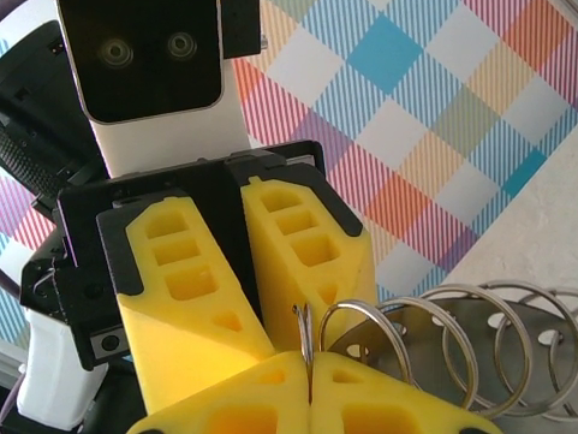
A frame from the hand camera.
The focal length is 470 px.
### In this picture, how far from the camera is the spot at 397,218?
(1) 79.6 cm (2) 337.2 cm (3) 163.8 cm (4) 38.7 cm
1

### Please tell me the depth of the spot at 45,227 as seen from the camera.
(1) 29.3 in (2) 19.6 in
1

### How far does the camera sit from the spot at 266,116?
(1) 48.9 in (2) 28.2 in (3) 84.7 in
2

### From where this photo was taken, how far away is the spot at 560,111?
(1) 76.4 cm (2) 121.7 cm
1

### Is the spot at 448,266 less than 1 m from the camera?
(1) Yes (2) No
1

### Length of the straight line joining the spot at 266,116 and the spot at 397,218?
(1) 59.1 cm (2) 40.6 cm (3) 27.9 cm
3

